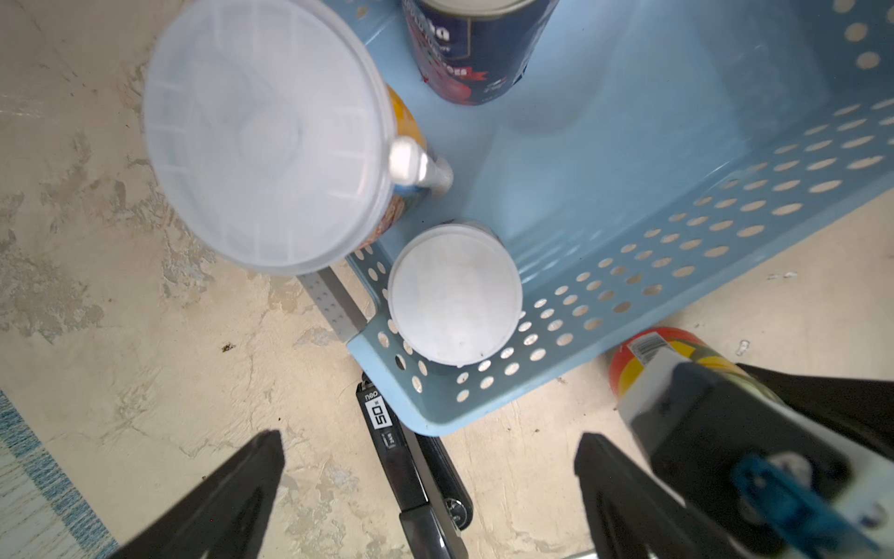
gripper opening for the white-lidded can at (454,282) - 6 cm
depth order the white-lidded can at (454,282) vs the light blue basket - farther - the light blue basket
